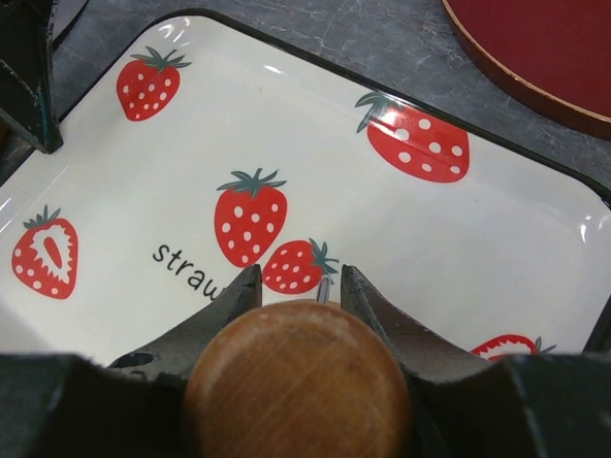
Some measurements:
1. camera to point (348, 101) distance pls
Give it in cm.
approximately 29.5cm
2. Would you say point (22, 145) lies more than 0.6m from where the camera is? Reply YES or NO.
NO
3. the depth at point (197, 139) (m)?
approximately 0.303m
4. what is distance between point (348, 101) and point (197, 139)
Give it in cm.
approximately 10.5cm
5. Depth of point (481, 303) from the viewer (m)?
approximately 0.235m
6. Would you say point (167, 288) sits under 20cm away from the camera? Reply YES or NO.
NO
